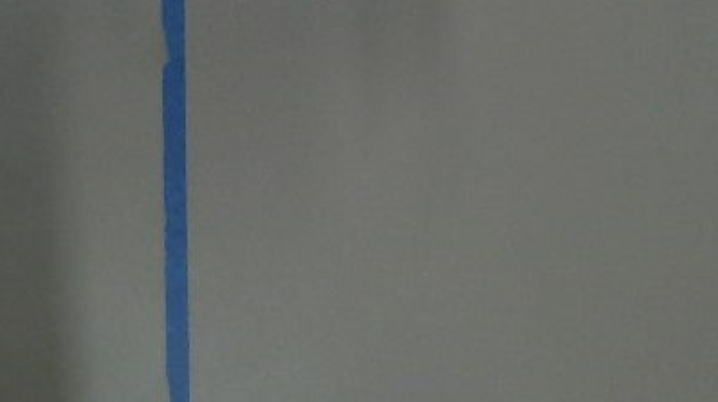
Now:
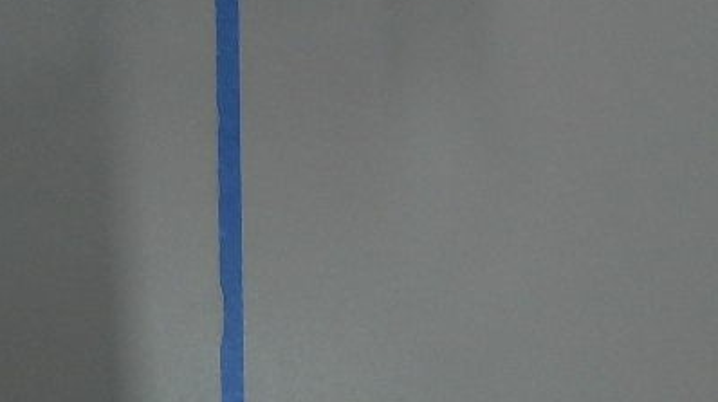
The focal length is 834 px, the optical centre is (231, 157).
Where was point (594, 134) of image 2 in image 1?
[530, 233]
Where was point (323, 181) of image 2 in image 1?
[268, 279]
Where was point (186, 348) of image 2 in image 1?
out of view
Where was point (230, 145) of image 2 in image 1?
[175, 243]
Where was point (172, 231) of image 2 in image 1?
[117, 329]
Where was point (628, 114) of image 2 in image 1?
[562, 214]
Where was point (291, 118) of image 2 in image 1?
[236, 217]
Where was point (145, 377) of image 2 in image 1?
out of view
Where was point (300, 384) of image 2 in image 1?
out of view
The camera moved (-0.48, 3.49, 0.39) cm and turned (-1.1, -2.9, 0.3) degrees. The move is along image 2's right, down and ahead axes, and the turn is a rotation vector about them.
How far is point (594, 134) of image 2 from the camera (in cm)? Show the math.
Match in image 1: (530, 233)
Lens distortion: small
With the camera's turn undone = (530, 233) rotated by (1.1, 2.9, -0.3) degrees = (578, 217)
Shift in y = 217 - 134 = 83 px
Pixels from centre = 217 - 157 = 60 px
Depth = (focal length · move down - pixels from centre · move ahead) / shift = (834 · 3.49 - 60 · 0.39) / 83 = (2910.66 - 23.4) / 83 = 2887.26 / 83 = 34.8 cm
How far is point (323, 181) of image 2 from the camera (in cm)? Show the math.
Match in image 1: (268, 279)
Lens distortion: small
With the camera's turn undone = (268, 279) rotated by (1.1, 2.9, -0.3) degrees = (311, 263)
Shift in y = 263 - 181 = 82 px
Pixels from centre = 263 - 157 = 106 px
Depth = (focal length · move down - pixels from centre · move ahead) / shift = (834 · 3.49 - 106 · 0.39) / 82 = (2910.66 - 41.34) / 82 = 2869.32 / 82 = 35.0 cm
